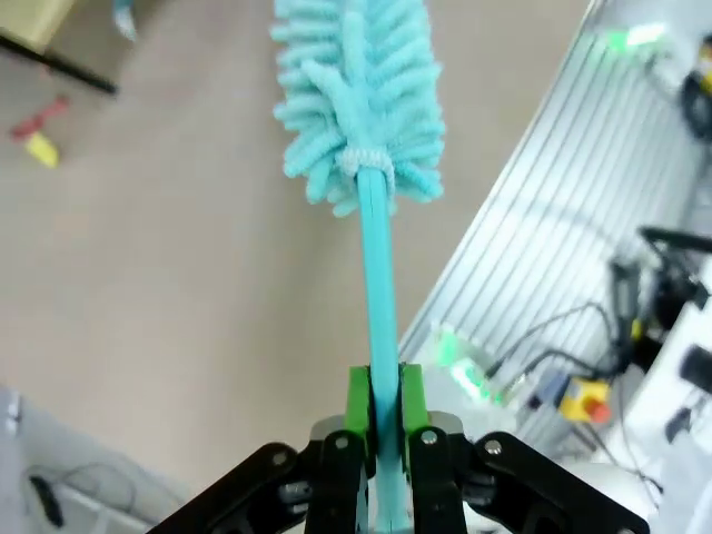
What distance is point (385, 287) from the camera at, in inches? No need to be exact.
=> About 5 inches
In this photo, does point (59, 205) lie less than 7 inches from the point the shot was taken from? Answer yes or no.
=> No
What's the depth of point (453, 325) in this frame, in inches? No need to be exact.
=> About 24 inches
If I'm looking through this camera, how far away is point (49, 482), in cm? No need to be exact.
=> About 131 centimetres
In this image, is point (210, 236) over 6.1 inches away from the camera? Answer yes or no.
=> Yes
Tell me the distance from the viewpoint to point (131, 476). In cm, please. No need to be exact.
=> About 136 centimetres
